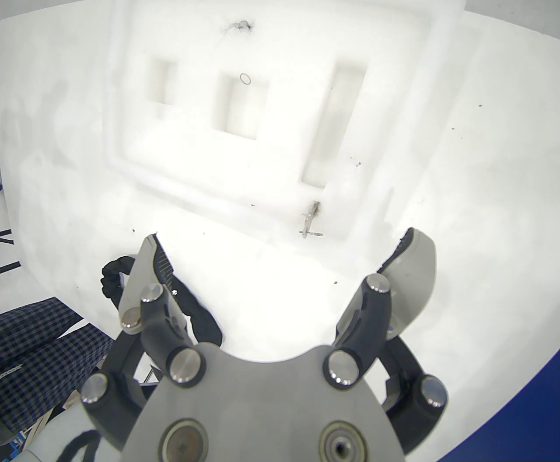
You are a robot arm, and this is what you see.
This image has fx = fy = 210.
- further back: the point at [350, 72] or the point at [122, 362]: the point at [350, 72]
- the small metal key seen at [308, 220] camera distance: 7.3 inches
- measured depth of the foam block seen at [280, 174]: 7.4 inches
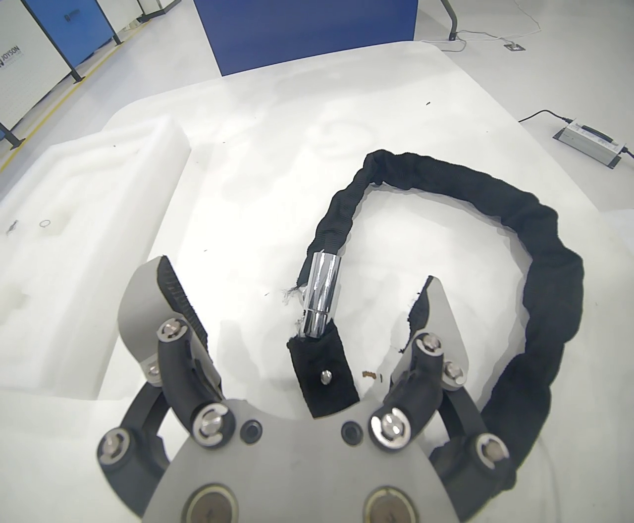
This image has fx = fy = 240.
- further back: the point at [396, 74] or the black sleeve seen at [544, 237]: the point at [396, 74]
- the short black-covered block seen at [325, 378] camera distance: 5.0 inches
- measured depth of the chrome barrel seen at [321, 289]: 5.4 inches
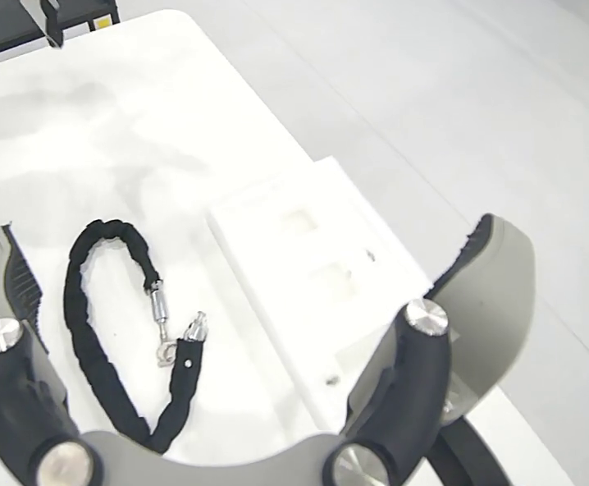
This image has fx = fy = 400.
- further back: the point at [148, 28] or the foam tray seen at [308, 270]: the point at [148, 28]
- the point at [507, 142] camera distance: 59.1 inches
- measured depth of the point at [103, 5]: 37.3 inches
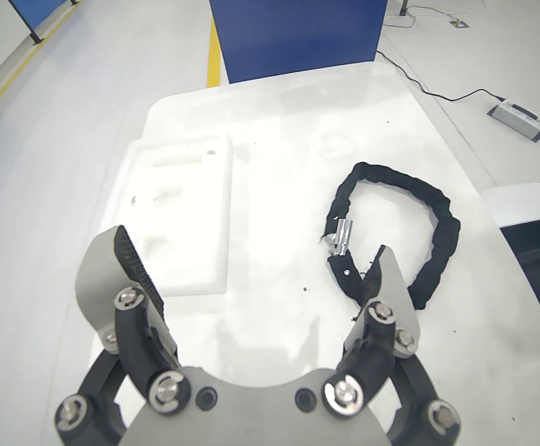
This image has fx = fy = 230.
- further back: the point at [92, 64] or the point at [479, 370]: the point at [92, 64]
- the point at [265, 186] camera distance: 16.3 inches
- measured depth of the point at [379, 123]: 18.4 inches
